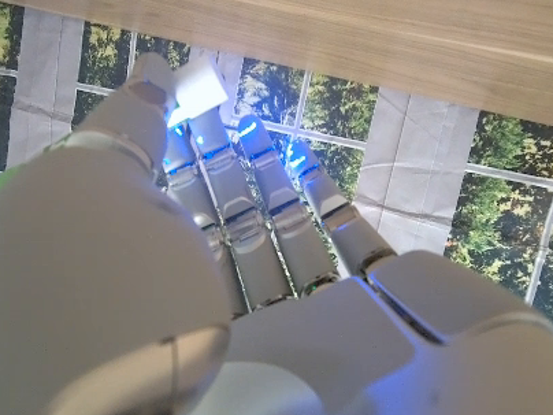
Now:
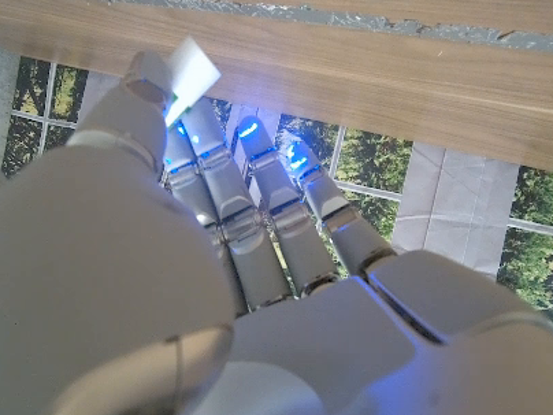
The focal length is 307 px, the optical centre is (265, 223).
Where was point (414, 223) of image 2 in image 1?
[377, 172]
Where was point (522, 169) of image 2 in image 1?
[481, 114]
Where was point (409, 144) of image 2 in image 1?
[375, 90]
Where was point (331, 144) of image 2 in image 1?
[297, 91]
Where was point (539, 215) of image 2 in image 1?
[495, 160]
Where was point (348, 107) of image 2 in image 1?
[312, 49]
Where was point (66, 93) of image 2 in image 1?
[1, 35]
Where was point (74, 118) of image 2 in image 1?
[13, 65]
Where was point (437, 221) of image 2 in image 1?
[399, 168]
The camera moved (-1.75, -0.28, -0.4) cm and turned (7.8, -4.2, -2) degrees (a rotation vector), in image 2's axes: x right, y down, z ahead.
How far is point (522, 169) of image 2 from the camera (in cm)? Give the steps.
Match in image 1: (481, 114)
Lens distortion: small, but non-square pixels can throw off triangulation
Estimated depth ≈ 44.8 cm
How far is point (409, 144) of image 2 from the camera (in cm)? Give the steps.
Match in image 1: (375, 90)
Lens distortion: small, but non-square pixels can throw off triangulation
Estimated depth ≈ 49.2 cm
